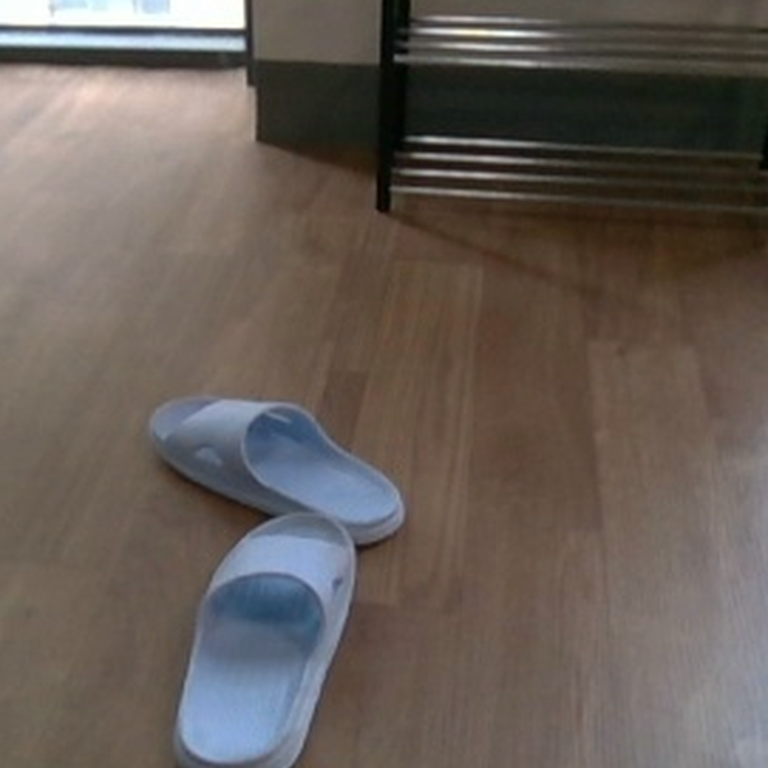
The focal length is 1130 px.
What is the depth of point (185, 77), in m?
1.862
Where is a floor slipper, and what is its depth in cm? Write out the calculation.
Location: (276, 602)
Edges: (195, 628), (325, 671)
Apparent span = √((325 - 195)² + (671 - 628)²) = 137 px
True span ≈ 9.3 cm
Depth = focal length · true span / apparent span = 1130 · 9.3 / 137 = 76.7 cm
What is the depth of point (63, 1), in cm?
204.1
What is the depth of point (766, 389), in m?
1.060
